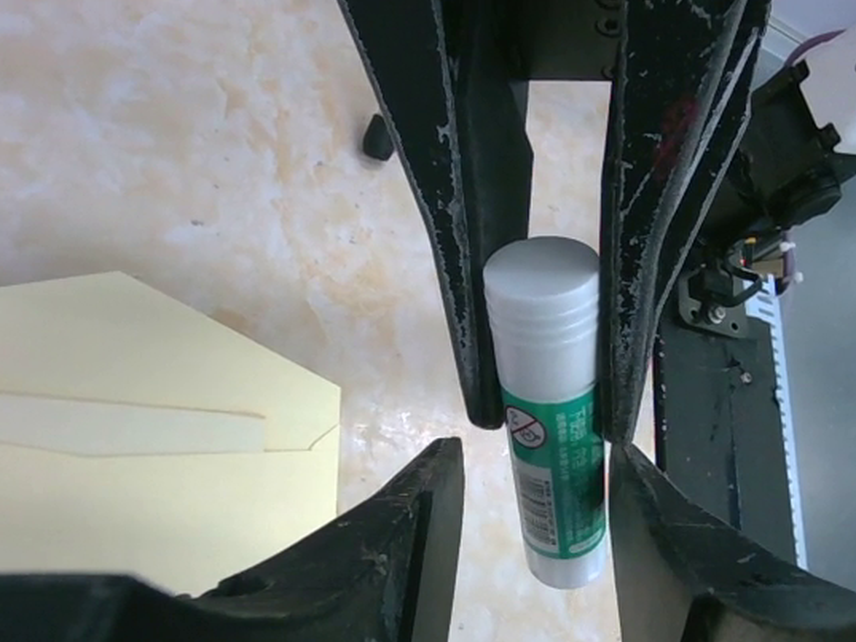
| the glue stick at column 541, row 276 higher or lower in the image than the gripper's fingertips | higher |
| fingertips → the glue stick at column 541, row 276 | 0.052m |
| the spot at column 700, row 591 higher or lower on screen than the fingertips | lower |
